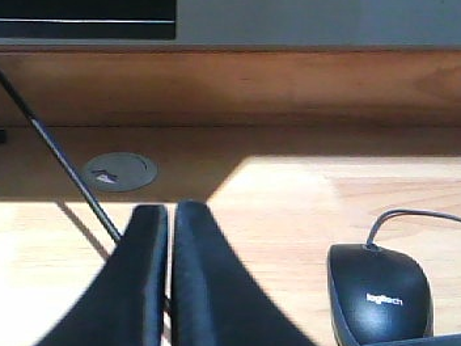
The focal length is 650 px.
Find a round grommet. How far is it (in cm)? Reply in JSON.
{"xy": [119, 173], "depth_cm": 58.0}
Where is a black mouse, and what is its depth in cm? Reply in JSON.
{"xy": [380, 291], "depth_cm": 40.2}
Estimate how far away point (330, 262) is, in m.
0.436
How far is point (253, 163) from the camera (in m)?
0.598
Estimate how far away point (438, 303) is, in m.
0.437
